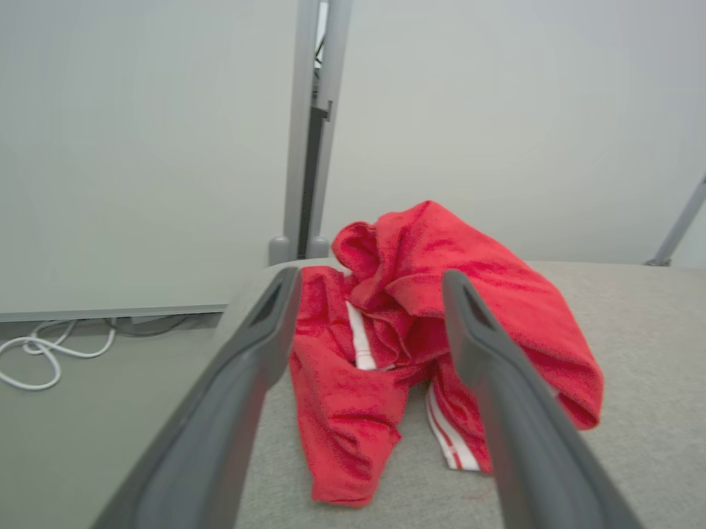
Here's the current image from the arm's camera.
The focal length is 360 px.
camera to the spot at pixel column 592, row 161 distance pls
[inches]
approximately 31.2 in
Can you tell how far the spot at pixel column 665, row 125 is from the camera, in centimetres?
approximately 78.3 cm
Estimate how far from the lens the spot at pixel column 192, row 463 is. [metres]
approximately 0.056 m
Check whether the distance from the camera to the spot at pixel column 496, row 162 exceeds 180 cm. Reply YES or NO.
NO
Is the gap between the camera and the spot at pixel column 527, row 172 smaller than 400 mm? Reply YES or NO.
NO
